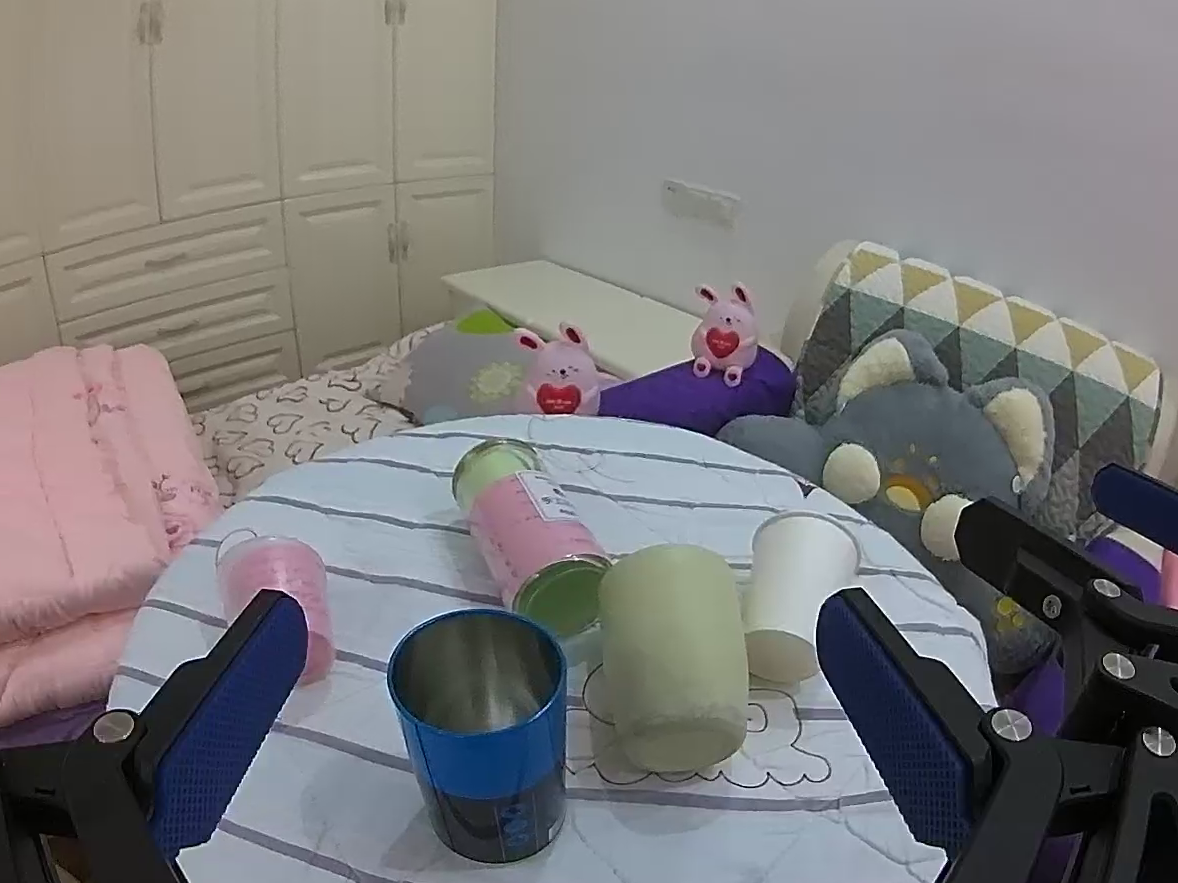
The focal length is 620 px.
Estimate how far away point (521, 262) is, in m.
2.154
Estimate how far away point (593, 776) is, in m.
0.270
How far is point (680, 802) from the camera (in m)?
0.255
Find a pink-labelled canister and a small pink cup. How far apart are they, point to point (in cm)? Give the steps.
Pink-labelled canister: pixel (546, 560), depth ≈ 33.1 cm
Small pink cup: pixel (251, 564), depth ≈ 31.0 cm
Offset across the image ≈ 16.6 cm
Depth offset = 33.1 − 31.0 = 2.1 cm
Distance = √(offset across the image² + depth offset²) = √(16.6² + 2.1²) = 16.7 cm
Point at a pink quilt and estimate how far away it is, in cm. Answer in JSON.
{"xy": [79, 483], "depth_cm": 72.5}
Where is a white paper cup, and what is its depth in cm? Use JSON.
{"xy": [807, 555], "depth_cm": 33.4}
